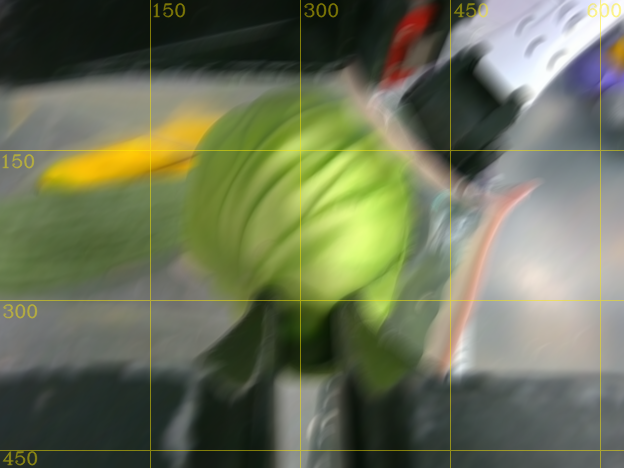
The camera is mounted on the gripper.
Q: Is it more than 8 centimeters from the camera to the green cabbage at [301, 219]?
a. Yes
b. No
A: a.
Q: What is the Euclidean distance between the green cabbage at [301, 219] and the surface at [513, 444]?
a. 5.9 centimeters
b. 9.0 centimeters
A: b.
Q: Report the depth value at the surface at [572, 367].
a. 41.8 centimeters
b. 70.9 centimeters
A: a.
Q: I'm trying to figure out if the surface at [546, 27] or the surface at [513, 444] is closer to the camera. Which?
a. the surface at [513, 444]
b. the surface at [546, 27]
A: a.
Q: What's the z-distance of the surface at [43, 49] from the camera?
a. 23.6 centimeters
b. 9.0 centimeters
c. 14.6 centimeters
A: b.
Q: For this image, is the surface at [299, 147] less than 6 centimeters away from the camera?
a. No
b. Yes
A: a.
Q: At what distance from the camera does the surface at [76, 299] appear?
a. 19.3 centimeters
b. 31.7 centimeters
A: b.
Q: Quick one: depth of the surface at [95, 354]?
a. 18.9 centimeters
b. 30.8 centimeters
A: b.
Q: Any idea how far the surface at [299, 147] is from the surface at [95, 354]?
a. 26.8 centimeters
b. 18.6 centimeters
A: a.
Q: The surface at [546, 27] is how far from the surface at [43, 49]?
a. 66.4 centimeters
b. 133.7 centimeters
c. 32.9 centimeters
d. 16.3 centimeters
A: c.
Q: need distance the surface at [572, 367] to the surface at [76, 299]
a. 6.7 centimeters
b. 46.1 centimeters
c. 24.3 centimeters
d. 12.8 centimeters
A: b.
